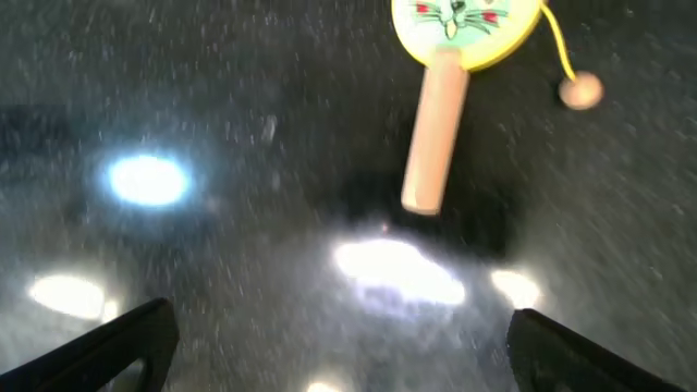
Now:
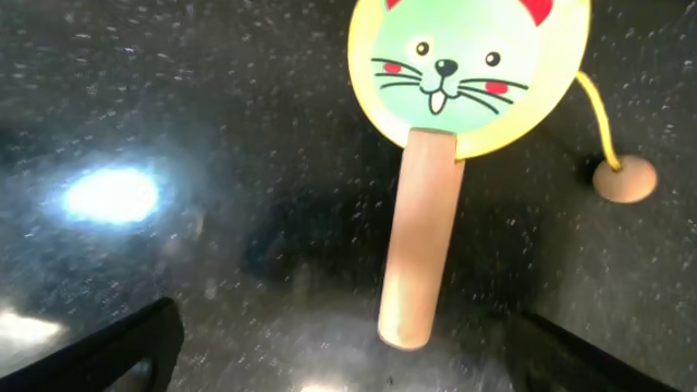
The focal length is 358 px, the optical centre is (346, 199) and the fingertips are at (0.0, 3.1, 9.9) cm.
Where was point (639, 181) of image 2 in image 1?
[591, 90]
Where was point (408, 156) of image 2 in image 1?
[430, 70]
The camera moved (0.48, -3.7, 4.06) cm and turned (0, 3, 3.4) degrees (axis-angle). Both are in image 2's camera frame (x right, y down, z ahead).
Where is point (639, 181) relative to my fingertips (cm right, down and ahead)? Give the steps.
Same point in image 1: (591, 90)
Lens distortion: small
With the camera's turn undone = (591, 90) rotated by (0, -3, -3.4) degrees = (558, 80)
Parallax in y = 80 - 181 = -101 px
Pixels from centre = 80 - 199 = -119 px
Depth = (focal length * move down - pixels from centre * move ahead) / parallax = (358 * (-3.7) - (-119) * 4.06) / (-101) = (-1324.6 - (-483.14)) / (-101) = -841.46 / (-101) = 8.3 cm
Right of the camera = (x - centre x) * depth / focal length = (639 - 346) * 8.3 / 358 = 6.8 cm
Down from the camera = (y - centre y) * depth / focal length = (181 - 199) * 8.3 / 358 = -0.4 cm
Offset = (right, down, depth) - fingertips = (6.8, -0.4, 8.3) - (0.0, 3.1, 9.9) = (6.8, -3.5, -1.6) cm
Between the fingers? no
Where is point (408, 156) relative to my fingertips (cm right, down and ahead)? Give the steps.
Same point in image 1: (430, 70)
Lens distortion: small
With the camera's turn undone = (430, 70) rotated by (0, -3, -3.4) degrees = (403, 67)
Parallax in y = 67 - 156 = -89 px
Pixels from centre = 67 - 199 = -132 px
Depth = (focal length * move down - pixels from centre * move ahead) / parallax = (358 * (-3.7) - (-132) * 4.06) / (-89) = (-1324.6 - (-535.92)) / (-89) = -788.68 / (-89) = 8.9 cm
Right of the camera = (x - centre x) * depth / focal length = (408 - 346) * 8.9 / 358 = 1.5 cm
Down from the camera = (y - centre y) * depth / focal length = (156 - 199) * 8.9 / 358 = -1.1 cm
Offset = (right, down, depth) - fingertips = (1.5, -1.1, 8.9) - (0.0, 3.1, 9.9) = (1.5, -4.2, -1.0) cm
Between the fingers? no
